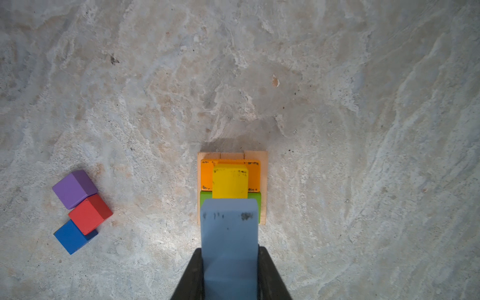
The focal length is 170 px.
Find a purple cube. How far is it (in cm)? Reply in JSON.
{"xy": [73, 190], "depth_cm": 18.5}
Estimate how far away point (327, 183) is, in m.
0.190
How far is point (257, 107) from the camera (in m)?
0.184
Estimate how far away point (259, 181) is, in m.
0.163
